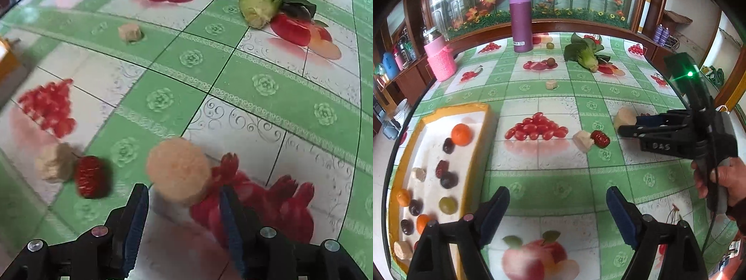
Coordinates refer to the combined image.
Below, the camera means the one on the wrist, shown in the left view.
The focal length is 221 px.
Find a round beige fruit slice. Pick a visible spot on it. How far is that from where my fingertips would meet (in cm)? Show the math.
Where the fingertips would meet: at (182, 193), depth ≈ 12.9 cm
Round beige fruit slice: at (178, 174), depth ≈ 11.6 cm
Forward = object depth − fingertip depth = 11.6 − 12.9 = -1.3 cm
Right of the fingertips ≈ -0.2 cm
Down from the fingertips ≈ -1.4 cm
Distance = √(forward² + right² + down²) = √((-1.3)² + (-0.2)² + (-1.4)²) = 1.9 cm
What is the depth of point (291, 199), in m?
0.129
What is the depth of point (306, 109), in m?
0.159
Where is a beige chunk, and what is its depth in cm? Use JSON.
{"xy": [55, 162], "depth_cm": 12.7}
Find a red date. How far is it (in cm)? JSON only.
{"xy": [90, 176], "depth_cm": 12.9}
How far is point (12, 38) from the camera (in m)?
0.260
